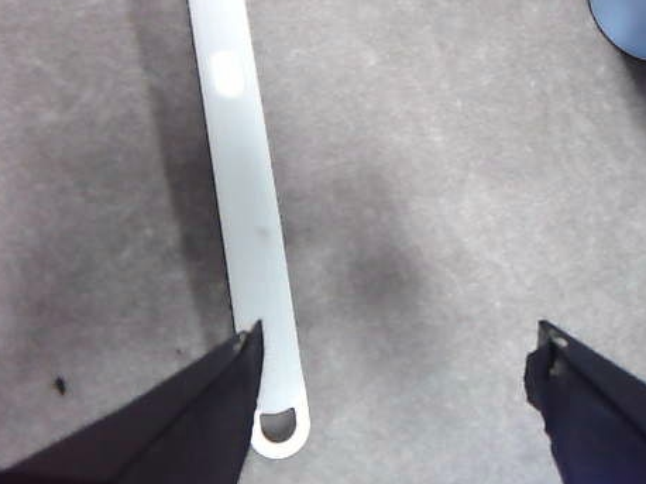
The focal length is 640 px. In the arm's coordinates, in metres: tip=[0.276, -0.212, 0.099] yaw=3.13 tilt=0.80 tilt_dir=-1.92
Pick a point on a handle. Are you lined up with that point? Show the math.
Handle: at (241, 158)
Going straight down, the gripper lands at: (312, 393)
Offset right in the image ≈ -0.031 m
Offset up in the image ≈ 0.073 m
Image right, in the arm's axes = (cos(yaw), sin(yaw)) = (cos(3.13), sin(3.13)) = (-1.000, 0.012)
Image up, in the arm's axes = (-sin(yaw), cos(yaw)) = (-0.012, -1.000)
Move = offset right × image right + offset up × image up = -0.031 × (-1.000, 0.012) + 0.073 × (-0.012, -1.000) = (0.030, -0.073) m
New position = tip + move = (0.276, -0.212) + (0.030, -0.073) = (0.306, -0.285) m
Distance to move = √(0.030² + (-0.073)²) = 0.079 m
Lined up (within 0.02 m)? 0.079 ≥ 0.02, so no
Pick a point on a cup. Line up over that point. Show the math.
Cup: at (641, 0)
Going straight down, the gripper lands at: (312, 393)
Offset right in the image ≈ 0.132 m
Offset up in the image ≈ 0.171 m
Image right, in the arm's axes = (cos(yaw), sin(yaw)) = (cos(3.13), sin(3.13)) = (-1.000, 0.012)
Image up, in the arm's axes = (-sin(yaw), cos(yaw)) = (-0.012, -1.000)
Move = offset right × image right + offset up × image up = 0.132 × (-1.000, 0.012) + 0.171 × (-0.012, -1.000) = (-0.134, -0.169) m
New position = tip + move = (0.276, -0.212) + (-0.134, -0.169) = (0.142, -0.381) m
Distance to move = √((-0.134)² + (-0.169)²) = 0.216 m
Already lined up (within 0.02 m)? 0.216 ≥ 0.02, so no
